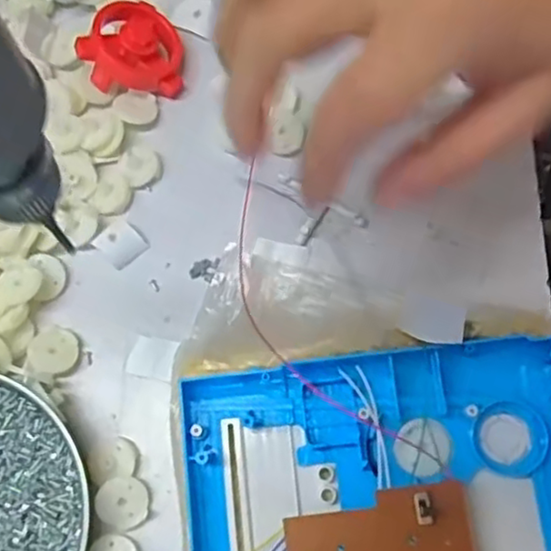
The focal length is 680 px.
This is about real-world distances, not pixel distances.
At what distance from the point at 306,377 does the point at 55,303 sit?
5.53 inches

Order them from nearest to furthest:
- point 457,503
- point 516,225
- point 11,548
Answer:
point 457,503, point 11,548, point 516,225

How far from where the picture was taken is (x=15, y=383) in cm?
31.1

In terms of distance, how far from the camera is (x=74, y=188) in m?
0.353

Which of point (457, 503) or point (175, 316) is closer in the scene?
point (457, 503)

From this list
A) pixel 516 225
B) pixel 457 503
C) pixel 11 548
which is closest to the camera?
pixel 457 503

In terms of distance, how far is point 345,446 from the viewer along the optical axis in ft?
0.943

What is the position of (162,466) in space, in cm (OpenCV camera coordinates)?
(-5.4, 9.1, 32.1)

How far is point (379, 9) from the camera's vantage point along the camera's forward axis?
18.6cm

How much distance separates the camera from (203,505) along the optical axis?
0.922 feet

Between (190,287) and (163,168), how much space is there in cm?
6.8

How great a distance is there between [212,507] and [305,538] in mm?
40

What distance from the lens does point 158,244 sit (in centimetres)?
35.2

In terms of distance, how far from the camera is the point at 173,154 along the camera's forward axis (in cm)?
36.5

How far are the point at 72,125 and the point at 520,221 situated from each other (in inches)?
9.32

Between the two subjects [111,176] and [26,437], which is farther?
[111,176]

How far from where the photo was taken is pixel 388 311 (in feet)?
1.082

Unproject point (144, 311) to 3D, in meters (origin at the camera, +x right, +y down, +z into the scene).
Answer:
(-0.066, 0.018, 0.342)

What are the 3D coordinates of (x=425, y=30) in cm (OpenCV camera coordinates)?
(4.0, -6.6, 18.4)

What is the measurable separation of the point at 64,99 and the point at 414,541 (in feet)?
0.916

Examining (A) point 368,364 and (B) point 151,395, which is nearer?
(A) point 368,364

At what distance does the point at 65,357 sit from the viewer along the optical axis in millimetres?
332

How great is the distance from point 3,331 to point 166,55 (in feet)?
0.572
